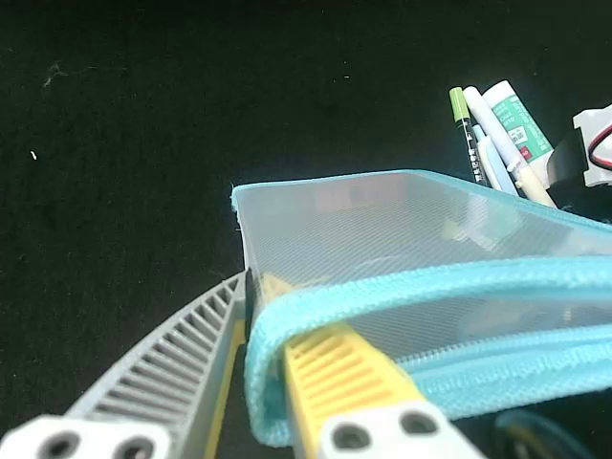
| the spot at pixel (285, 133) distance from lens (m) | 0.316 |
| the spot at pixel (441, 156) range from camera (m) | 0.311 |
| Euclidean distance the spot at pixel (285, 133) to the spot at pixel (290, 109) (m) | 0.019 |
